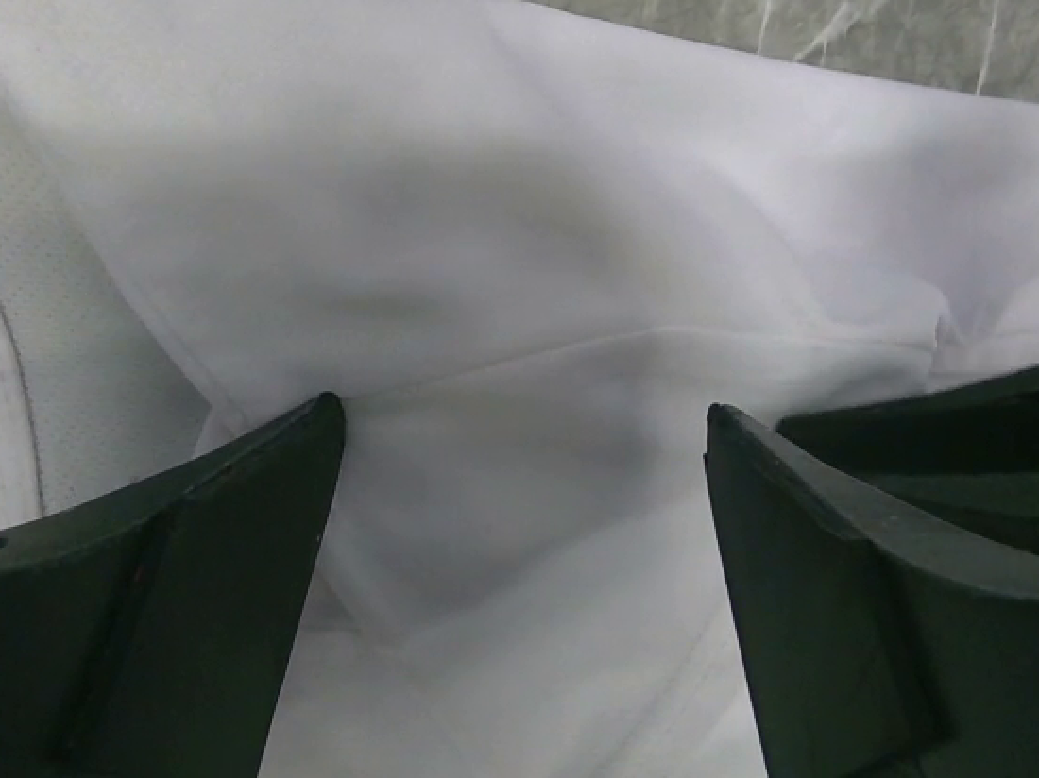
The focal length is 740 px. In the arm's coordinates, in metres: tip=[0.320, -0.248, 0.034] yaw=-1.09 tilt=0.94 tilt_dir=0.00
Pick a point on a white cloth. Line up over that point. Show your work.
White cloth: pixel (535, 231)
Going straight down, the gripper lands at: (475, 402)
Offset right in the picture: about 0.013 m
Offset up in the picture: about 0.038 m
Picture right, in the arm's axes = (cos(yaw), sin(yaw)) = (cos(-1.09), sin(-1.09)) = (0.462, -0.887)
Picture up, in the arm's axes = (-sin(yaw), cos(yaw)) = (0.887, 0.462)
Move = offset right * picture right + offset up * picture up = 0.013 * (0.462, -0.887) + 0.038 * (0.887, 0.462) = (0.040, 0.006) m
Target = tip + move = (0.320, -0.248) + (0.040, 0.006) = (0.360, -0.242) m
Distance to move = sqrt(0.040^2 + 0.006^2) = 0.040 m
Already lined up (within 0.02 m)? 0.040 >= 0.02, so no
